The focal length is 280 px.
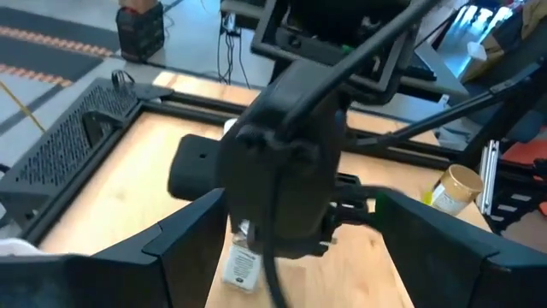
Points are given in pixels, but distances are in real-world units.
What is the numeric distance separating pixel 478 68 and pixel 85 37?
120.58 inches

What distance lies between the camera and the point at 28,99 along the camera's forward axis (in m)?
1.664

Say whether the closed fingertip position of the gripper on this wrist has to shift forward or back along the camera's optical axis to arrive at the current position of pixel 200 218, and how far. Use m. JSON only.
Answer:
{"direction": "back", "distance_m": 0.030}

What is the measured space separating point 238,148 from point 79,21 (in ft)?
10.586

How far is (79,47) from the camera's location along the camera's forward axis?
86.62 inches

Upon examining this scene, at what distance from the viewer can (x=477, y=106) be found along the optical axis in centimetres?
54.2

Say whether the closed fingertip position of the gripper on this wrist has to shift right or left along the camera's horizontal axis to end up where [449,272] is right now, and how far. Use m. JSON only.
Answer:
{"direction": "right", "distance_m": 0.032}

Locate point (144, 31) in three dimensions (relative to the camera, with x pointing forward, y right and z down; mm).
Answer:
(2196, -1053, -1003)

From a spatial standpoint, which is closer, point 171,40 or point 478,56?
point 478,56

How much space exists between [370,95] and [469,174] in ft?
1.373

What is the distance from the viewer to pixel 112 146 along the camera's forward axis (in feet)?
1.586

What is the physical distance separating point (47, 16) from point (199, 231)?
11.092 ft

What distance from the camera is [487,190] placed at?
563 millimetres

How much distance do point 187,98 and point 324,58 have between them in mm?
529

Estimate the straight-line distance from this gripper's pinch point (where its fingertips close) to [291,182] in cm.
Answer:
1.8

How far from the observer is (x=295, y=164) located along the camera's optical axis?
119mm

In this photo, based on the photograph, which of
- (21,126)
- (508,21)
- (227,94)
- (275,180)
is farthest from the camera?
(508,21)

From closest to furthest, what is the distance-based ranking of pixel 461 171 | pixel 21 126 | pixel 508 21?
pixel 461 171 < pixel 21 126 < pixel 508 21

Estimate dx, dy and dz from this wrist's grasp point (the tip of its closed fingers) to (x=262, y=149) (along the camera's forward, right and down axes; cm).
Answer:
(0.9, -1.6, -2.2)

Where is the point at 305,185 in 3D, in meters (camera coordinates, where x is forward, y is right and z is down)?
(0.125, 0.013, 0.013)

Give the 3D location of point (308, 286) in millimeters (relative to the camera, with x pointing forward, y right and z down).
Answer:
(378, 44, 177)

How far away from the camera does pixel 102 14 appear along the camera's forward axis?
271.5 cm

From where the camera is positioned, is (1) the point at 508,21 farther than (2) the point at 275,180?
Yes

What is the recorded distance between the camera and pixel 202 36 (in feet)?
9.257

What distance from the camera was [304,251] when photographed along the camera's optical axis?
187mm

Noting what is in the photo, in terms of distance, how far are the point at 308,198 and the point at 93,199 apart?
1.311 ft

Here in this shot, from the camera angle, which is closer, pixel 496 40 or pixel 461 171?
pixel 461 171
